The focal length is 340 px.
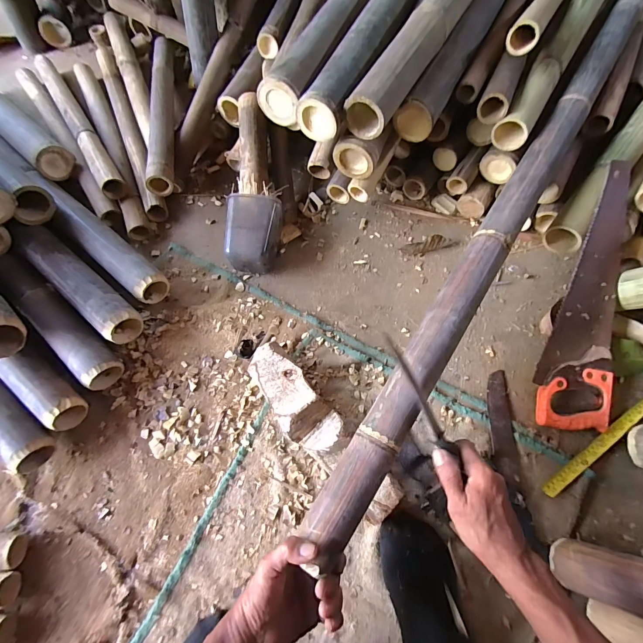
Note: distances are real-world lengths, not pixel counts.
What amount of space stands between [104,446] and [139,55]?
110.9 cm

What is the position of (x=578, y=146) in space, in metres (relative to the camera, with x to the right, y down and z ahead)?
(0.535, -0.365, 0.712)

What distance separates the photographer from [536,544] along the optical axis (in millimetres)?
502

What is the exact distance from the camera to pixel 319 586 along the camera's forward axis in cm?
38.6

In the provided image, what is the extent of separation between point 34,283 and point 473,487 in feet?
2.627

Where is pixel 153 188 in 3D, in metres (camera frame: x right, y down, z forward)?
(-0.344, -0.273, 0.699)

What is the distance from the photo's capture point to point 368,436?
43.8 centimetres

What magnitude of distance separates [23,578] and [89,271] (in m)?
0.499

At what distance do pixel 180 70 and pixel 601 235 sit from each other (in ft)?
3.763

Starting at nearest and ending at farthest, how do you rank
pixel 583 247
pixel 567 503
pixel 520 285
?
pixel 567 503 → pixel 583 247 → pixel 520 285

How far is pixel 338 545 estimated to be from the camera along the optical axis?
1.316 feet

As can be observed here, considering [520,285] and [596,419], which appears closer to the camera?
[596,419]

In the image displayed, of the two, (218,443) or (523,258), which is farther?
(523,258)

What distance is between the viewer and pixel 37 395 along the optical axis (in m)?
0.542

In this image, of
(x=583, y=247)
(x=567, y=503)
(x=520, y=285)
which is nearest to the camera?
(x=567, y=503)

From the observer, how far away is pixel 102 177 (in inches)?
28.41

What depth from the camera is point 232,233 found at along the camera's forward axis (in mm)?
661

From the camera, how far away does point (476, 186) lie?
2.433 ft

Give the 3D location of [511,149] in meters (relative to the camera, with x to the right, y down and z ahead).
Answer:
(0.365, -0.331, 0.657)

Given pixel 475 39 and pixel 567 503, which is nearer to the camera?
pixel 567 503

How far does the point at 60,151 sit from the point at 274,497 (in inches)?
33.96

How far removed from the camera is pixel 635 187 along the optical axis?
65.5 centimetres

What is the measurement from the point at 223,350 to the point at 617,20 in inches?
42.76
